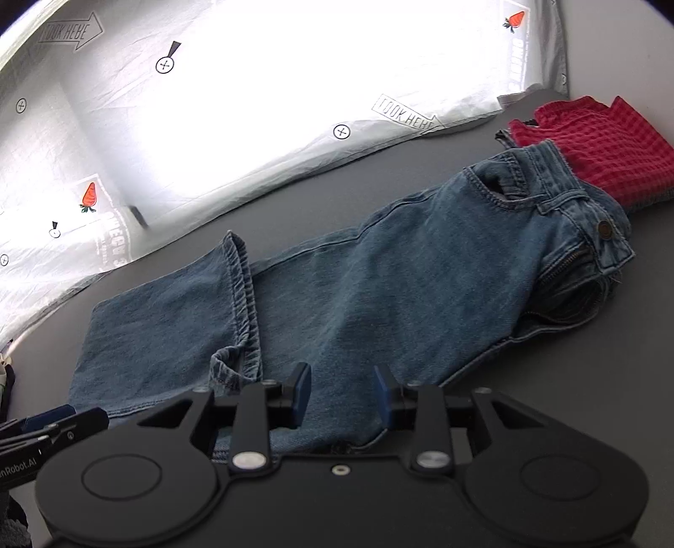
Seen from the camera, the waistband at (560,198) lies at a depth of 8.6 inches.
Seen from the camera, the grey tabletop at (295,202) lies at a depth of 18.2 inches.
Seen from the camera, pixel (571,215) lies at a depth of 8.0 inches.
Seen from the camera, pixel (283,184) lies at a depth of 20.0 inches.
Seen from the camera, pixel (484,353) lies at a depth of 7.5 inches.
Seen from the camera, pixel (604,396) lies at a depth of 6.6 inches.
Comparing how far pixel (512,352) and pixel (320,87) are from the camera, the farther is pixel (320,87).
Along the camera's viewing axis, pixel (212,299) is 13.1 inches out.
